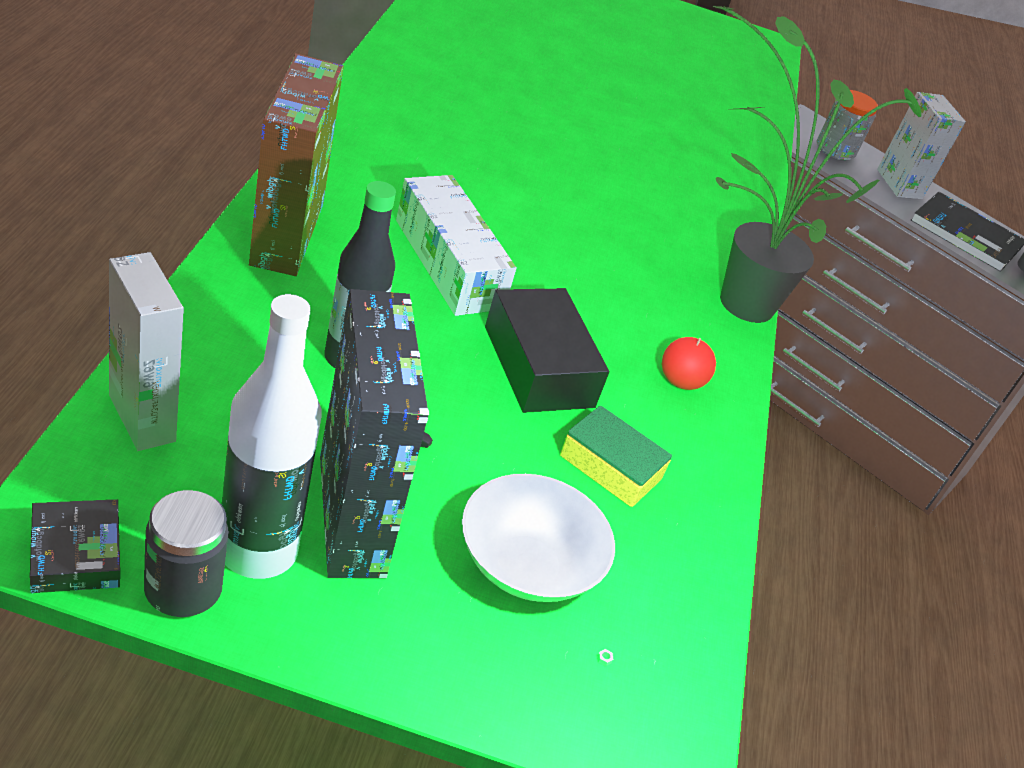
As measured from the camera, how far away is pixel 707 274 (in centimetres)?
162.9

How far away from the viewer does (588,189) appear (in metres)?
1.720

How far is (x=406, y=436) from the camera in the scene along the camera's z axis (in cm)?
98.4

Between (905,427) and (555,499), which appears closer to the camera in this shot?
(555,499)

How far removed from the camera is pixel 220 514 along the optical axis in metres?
1.000

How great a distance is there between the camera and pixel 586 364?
52.24 inches

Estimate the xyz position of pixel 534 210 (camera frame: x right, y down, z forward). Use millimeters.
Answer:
(32, -246, 1646)

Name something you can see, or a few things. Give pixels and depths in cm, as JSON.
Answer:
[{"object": "jar", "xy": [185, 553], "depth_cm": 97.4}]

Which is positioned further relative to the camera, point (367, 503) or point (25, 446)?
point (25, 446)

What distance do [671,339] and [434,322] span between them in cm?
31.3

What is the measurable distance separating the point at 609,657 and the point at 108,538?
0.477 m

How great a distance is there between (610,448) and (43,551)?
0.579 m

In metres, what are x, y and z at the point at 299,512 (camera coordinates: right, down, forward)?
(-0.192, 0.116, 1.050)

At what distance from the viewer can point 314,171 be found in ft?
4.433

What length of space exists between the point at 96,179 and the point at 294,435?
1923 mm

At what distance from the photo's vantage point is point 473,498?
115.5cm

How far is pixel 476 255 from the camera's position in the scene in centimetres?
141.8

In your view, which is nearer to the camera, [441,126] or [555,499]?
[555,499]
